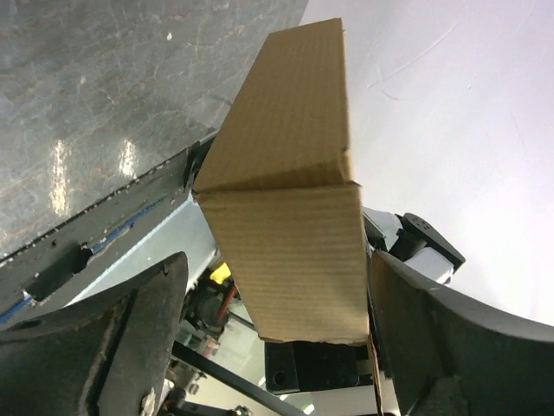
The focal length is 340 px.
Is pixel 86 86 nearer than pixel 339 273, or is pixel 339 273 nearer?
pixel 339 273

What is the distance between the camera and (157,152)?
0.384m

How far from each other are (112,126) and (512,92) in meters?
0.730

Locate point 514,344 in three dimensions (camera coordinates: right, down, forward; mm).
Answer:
(35, 21, 51)

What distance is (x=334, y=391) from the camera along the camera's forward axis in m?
0.221

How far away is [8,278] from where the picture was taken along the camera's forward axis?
254mm

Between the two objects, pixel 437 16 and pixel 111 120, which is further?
pixel 437 16

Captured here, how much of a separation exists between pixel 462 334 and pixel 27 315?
1.161 feet

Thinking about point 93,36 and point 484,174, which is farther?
point 484,174

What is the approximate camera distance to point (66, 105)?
224 millimetres

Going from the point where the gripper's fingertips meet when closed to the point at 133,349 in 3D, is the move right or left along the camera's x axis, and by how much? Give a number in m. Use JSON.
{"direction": "left", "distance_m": 0.035}

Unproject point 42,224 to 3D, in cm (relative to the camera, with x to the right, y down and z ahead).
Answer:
(-18.7, 1.3, 26.2)

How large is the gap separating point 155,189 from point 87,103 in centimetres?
18.8

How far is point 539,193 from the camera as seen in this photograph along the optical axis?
2.432 feet

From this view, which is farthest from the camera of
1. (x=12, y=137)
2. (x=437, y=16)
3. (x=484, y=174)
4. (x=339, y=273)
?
(x=484, y=174)

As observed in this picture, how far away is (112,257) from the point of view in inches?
15.62

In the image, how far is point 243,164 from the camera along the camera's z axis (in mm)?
111

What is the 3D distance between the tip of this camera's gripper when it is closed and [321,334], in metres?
0.041

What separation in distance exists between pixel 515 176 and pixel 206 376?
2.877m

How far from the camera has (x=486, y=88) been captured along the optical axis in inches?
26.59

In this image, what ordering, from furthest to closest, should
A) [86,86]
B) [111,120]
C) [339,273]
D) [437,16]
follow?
[437,16] → [111,120] → [86,86] → [339,273]

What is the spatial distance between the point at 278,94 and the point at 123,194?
0.271 metres

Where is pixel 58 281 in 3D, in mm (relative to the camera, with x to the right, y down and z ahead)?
(-204, 66, 307)

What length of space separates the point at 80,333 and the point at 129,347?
0.074 feet

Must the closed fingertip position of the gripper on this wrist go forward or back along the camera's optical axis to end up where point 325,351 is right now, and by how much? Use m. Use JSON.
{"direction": "forward", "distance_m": 0.084}

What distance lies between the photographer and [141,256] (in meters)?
0.491

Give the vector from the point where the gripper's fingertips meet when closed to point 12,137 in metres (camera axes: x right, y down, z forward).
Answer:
(-0.157, -0.062, 0.049)
